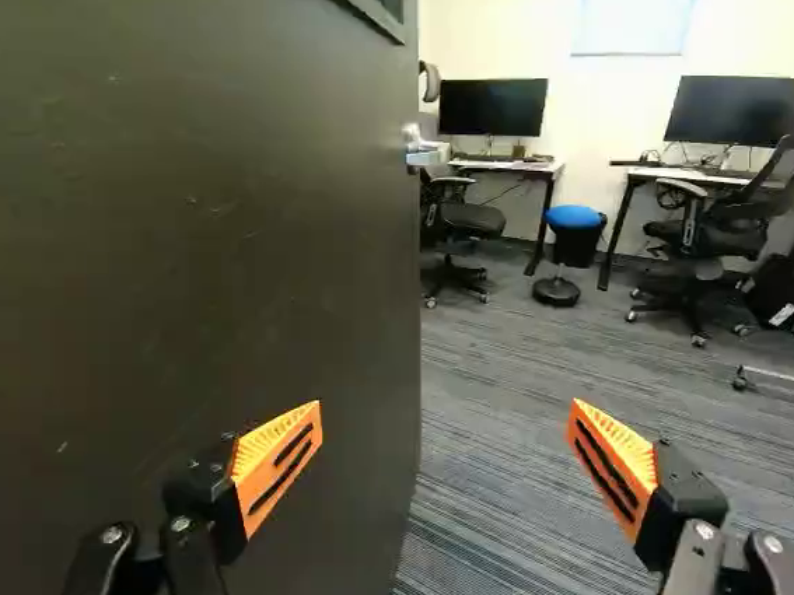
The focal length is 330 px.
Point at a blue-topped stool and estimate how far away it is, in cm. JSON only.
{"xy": [577, 224], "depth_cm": 190.4}
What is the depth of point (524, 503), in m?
1.094
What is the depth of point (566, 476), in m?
1.172
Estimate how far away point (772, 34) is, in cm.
185.5
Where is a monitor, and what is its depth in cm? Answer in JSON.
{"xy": [474, 105], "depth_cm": 250.0}
